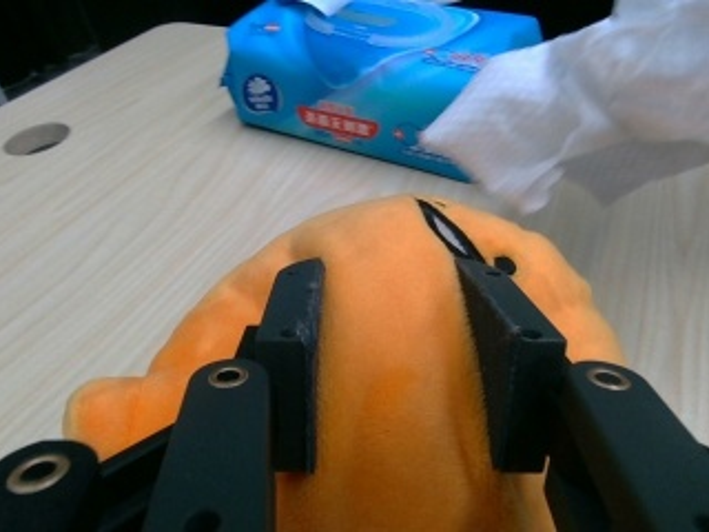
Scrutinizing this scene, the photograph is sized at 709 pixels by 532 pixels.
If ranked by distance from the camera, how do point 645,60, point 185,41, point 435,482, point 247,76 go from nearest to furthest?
point 435,482 < point 645,60 < point 247,76 < point 185,41

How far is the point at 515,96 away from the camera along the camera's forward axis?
154mm

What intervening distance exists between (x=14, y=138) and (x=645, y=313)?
45.2 centimetres

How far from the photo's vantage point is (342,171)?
318mm

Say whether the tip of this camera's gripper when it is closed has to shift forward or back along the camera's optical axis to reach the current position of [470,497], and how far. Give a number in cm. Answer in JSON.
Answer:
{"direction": "back", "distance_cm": 3.6}

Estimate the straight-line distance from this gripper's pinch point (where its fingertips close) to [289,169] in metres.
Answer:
0.228

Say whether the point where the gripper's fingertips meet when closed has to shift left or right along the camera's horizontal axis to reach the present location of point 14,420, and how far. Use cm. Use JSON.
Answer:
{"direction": "left", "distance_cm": 15.4}

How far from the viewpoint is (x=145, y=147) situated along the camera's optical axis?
13.92 inches

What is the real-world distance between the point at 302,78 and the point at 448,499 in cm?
28.6

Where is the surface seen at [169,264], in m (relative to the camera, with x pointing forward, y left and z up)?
(0.264, 0.102, 0.001)

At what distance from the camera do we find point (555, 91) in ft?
0.490

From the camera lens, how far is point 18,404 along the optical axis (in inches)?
8.16

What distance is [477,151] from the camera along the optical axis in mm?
164

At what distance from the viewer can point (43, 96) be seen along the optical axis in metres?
0.428

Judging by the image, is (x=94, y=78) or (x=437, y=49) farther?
(x=94, y=78)

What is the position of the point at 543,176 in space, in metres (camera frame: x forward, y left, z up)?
(0.163, -0.064, 0.030)

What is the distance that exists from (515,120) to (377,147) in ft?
0.534

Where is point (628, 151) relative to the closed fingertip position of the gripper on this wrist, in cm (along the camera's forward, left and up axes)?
(4.2, -8.1, 4.4)

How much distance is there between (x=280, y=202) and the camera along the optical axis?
298 millimetres

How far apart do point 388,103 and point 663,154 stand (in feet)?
0.550

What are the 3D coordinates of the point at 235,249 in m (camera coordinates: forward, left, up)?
(0.271, 0.067, 0.009)

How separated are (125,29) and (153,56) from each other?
3.367 ft

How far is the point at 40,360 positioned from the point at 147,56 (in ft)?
1.205

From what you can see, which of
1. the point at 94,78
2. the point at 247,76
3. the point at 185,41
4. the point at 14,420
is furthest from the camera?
the point at 185,41

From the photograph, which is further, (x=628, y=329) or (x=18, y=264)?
(x=18, y=264)

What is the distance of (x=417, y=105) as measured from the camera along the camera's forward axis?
28.1cm
